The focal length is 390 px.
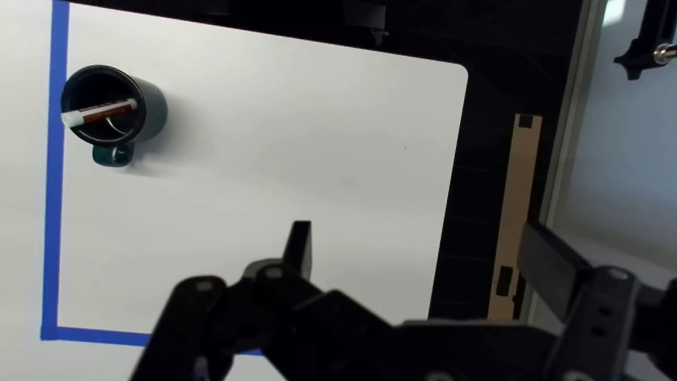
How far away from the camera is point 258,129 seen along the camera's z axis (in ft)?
1.990

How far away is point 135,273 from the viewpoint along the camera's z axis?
62.7 centimetres

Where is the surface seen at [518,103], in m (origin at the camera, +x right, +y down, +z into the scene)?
(0.651, -0.326, 1.427)

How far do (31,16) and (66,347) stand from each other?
514mm

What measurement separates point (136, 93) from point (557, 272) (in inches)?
20.51

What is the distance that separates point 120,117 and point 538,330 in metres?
0.618

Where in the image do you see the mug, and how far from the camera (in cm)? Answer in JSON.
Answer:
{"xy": [154, 108], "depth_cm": 53.3}

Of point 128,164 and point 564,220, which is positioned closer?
point 128,164

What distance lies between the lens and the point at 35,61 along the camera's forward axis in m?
0.569

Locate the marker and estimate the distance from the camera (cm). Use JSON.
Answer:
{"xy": [103, 111], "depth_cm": 50.9}

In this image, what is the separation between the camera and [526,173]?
57.98 inches

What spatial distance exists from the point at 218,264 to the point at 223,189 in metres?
0.125

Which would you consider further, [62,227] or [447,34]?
[447,34]

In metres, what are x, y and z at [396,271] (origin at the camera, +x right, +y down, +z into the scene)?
(0.095, 0.134, 0.659)

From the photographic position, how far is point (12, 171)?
589mm

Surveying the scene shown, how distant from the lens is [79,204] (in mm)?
603

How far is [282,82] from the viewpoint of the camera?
0.598 m

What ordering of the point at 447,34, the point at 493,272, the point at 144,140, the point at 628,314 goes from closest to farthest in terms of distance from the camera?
the point at 628,314
the point at 144,140
the point at 447,34
the point at 493,272

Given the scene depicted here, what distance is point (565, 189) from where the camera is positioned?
1400 millimetres
